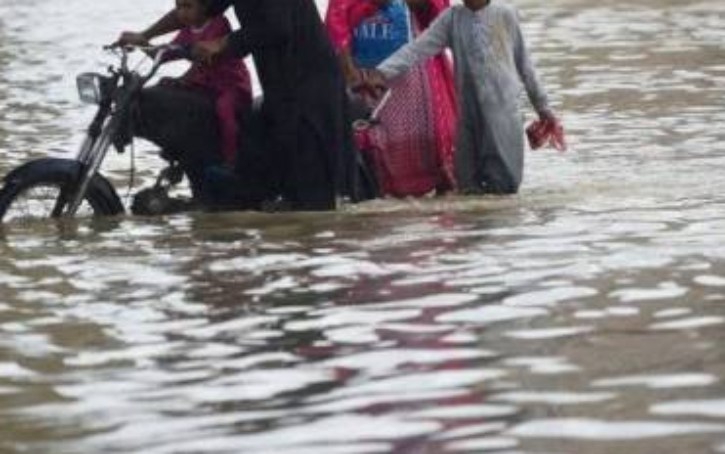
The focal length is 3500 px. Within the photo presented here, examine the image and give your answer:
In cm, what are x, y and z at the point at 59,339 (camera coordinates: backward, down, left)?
(-971, 31, 84)

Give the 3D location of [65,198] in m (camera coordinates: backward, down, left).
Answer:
(-12.39, -0.10, 1.05)

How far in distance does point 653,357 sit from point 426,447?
1369 mm

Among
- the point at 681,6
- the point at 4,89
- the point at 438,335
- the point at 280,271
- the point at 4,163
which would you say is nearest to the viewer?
the point at 438,335

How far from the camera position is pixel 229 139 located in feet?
41.1

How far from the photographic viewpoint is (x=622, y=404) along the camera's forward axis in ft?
26.3

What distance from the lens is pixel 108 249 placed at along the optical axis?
11.8m

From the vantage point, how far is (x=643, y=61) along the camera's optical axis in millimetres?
21352

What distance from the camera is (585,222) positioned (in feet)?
39.8

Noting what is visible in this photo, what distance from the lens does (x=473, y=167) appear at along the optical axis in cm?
1323

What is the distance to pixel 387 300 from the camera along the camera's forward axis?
33.3 ft

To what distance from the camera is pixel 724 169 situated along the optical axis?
14.0m

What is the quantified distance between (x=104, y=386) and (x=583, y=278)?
215 cm

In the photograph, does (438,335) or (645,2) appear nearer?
(438,335)

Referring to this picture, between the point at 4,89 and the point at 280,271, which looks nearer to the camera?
the point at 280,271

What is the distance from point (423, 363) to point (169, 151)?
375 cm

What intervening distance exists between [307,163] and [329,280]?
5.95 ft

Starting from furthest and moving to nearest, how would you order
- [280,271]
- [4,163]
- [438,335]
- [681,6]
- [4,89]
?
1. [681,6]
2. [4,89]
3. [4,163]
4. [280,271]
5. [438,335]

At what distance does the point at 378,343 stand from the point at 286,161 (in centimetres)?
333

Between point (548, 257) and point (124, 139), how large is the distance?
1882mm

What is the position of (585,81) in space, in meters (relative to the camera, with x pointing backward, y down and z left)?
(-19.92, -0.83, -1.27)

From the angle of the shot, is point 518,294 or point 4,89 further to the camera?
point 4,89

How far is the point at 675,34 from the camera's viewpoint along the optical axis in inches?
951
